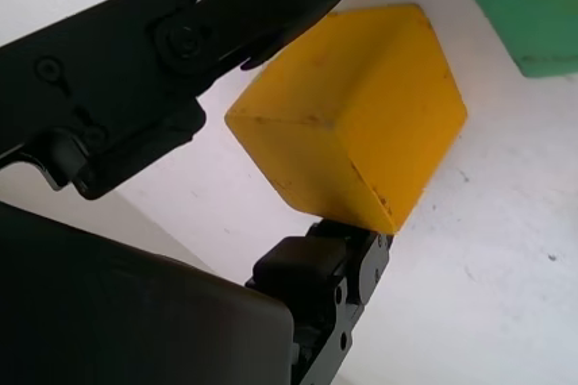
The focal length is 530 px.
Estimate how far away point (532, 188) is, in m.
0.188
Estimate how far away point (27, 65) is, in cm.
7.6
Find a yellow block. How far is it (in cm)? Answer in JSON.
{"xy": [350, 135], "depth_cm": 14.1}
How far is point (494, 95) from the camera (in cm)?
16.5
